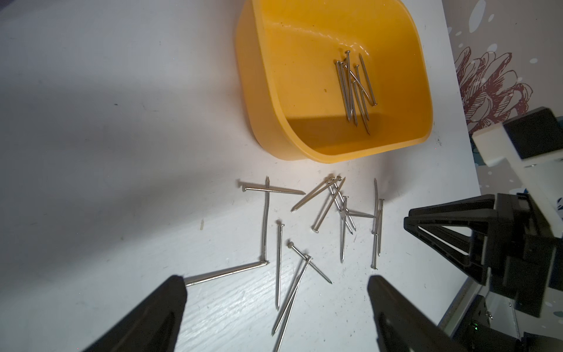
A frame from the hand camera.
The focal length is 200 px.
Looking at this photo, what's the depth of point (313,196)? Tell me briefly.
Depth: 8.6 in.
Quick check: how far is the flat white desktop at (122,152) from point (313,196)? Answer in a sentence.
I get 6.8 in.
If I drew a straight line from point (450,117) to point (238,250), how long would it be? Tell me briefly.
Best guess: 21.9 in.
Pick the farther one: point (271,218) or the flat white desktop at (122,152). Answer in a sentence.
I'd go with point (271,218).
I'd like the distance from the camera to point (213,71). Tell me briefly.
Approximately 7.0 in.
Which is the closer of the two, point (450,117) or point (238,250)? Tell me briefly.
Closer: point (238,250)
